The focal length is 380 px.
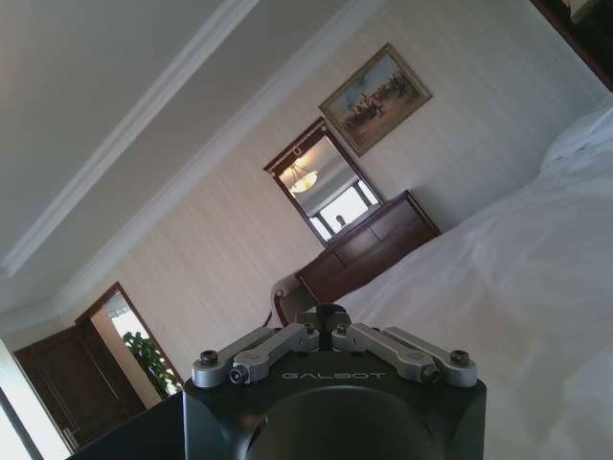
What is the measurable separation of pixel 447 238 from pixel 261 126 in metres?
2.854

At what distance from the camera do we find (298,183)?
139.98 inches

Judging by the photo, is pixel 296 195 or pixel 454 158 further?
pixel 296 195

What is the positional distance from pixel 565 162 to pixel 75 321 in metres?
5.307

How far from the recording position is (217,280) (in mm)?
4010

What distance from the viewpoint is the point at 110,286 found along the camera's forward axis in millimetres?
4472

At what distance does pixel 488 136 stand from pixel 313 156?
147.6 centimetres

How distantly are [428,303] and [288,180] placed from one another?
9.965 feet

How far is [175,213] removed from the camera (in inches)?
161.00

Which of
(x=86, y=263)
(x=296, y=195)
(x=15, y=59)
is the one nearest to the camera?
(x=15, y=59)

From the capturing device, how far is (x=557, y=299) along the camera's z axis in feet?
1.208

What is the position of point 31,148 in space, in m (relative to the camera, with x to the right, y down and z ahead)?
(-1.860, -0.586, 2.553)

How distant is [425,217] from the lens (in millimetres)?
2822

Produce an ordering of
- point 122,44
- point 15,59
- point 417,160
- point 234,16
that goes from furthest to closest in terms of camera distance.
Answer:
point 417,160, point 234,16, point 122,44, point 15,59

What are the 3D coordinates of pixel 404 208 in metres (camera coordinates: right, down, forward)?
(0.778, -0.189, 2.858)

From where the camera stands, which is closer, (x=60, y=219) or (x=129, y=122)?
(x=129, y=122)

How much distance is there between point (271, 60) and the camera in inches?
127.86

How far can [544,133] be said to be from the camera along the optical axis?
2.908 metres

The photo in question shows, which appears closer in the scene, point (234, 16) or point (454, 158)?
point (234, 16)

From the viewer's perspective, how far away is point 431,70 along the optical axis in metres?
3.126

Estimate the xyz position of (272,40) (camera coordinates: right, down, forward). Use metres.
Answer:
(-0.241, -1.559, 3.022)

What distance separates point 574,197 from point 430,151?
2.781 m

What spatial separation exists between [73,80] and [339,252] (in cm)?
217.5
